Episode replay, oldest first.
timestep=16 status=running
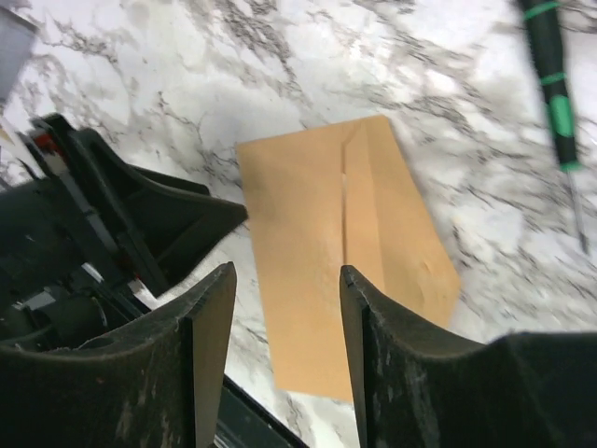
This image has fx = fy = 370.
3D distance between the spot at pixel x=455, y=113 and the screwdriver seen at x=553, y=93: 5 cm.
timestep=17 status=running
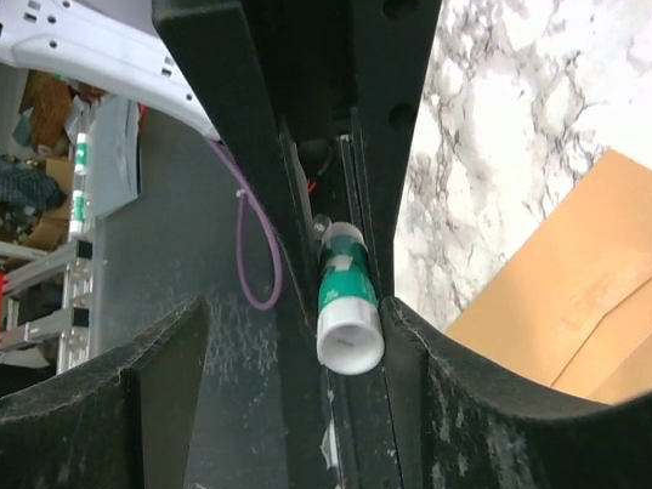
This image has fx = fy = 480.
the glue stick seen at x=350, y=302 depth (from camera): 14 cm.
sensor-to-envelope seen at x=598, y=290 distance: 37 cm.
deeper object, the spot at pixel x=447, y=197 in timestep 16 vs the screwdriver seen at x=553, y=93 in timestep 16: The spot at pixel x=447, y=197 in timestep 16.
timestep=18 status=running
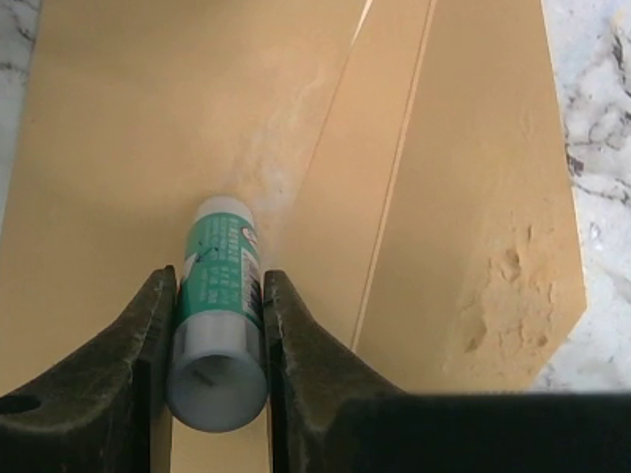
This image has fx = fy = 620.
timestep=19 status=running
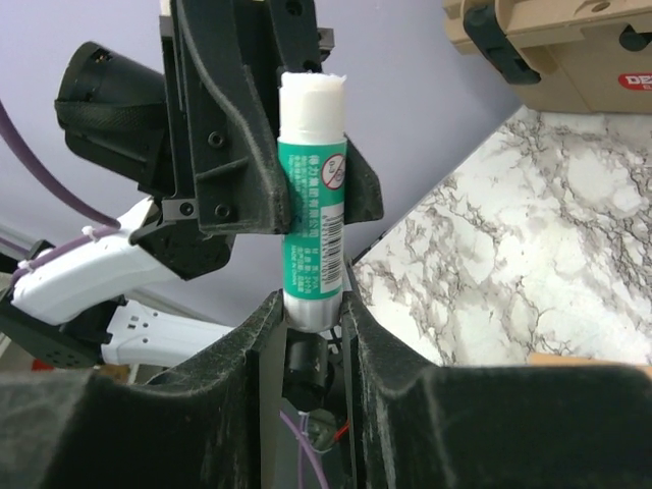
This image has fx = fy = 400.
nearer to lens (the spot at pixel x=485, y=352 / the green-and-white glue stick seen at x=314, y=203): The green-and-white glue stick seen at x=314, y=203.
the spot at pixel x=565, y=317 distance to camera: 40 cm.
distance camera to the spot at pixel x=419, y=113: 64 cm.
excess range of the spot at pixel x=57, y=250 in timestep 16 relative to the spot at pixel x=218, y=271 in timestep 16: 6 cm.
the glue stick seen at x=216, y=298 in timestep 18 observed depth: 13 cm.
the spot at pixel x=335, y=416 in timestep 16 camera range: 32 cm.
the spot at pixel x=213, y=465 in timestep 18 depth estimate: 19 cm.
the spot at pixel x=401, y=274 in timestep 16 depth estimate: 26 cm.
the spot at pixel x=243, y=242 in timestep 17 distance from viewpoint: 59 cm.
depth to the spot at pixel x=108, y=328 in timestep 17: 72 cm.
